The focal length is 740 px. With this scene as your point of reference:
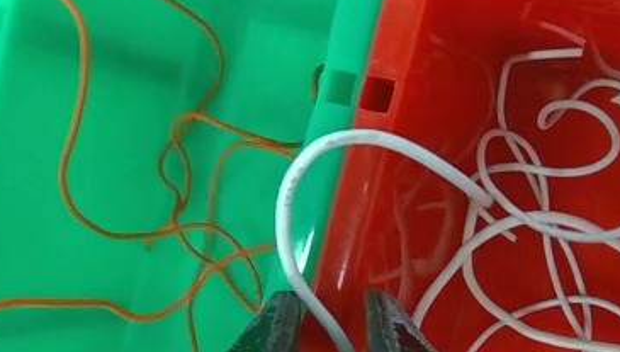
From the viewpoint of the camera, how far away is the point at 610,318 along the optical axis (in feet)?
0.625

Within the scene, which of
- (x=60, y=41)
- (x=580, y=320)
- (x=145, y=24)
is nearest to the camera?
(x=580, y=320)

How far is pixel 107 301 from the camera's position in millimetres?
267

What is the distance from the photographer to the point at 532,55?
180mm

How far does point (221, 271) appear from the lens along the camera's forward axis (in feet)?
0.836

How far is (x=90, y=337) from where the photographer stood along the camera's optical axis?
26.8cm

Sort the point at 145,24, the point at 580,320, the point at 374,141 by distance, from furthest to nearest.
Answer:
the point at 145,24
the point at 580,320
the point at 374,141

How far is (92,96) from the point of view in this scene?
0.803ft

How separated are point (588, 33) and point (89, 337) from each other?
0.659ft

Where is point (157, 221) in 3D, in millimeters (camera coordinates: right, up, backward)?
(-56, -17, -273)

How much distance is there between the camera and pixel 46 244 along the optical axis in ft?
0.790

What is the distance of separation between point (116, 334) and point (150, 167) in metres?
0.065

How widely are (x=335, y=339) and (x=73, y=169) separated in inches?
5.23

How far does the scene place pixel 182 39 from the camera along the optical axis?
26.5 centimetres

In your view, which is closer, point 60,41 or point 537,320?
point 537,320

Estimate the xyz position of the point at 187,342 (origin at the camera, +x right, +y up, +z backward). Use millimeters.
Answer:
(-44, -60, -263)

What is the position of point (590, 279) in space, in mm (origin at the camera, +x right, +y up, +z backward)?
(76, -28, -194)

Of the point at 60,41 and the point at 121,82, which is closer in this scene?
the point at 60,41

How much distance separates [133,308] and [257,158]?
3.08 inches

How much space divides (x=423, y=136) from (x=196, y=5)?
0.113 metres

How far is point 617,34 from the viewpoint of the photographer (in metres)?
0.150

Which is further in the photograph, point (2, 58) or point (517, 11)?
point (2, 58)

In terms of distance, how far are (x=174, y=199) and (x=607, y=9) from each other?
0.574 ft
